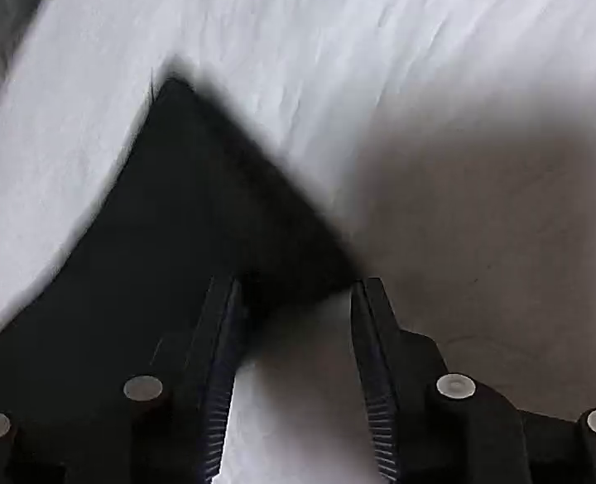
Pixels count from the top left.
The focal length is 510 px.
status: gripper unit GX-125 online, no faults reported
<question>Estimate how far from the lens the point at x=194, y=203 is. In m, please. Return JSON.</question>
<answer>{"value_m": 0.197}</answer>
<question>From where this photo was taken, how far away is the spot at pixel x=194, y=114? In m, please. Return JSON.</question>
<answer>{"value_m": 0.207}</answer>
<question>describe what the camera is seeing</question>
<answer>A black two-fingered gripper is over a piece of dark fabric lying on a white, slightly wrinkled cloth-like surface, with a shadow on the right.</answer>
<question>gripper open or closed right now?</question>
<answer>It's open, with a clear gap between the two fingers.</answer>
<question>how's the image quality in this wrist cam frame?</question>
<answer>It's dim and fairly soft, with the dark fabric's edges blurred.</answer>
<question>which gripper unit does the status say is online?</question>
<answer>The status says unit GX-125 is online.</answer>
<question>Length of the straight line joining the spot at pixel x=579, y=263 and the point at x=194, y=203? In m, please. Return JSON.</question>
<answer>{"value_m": 0.141}</answer>
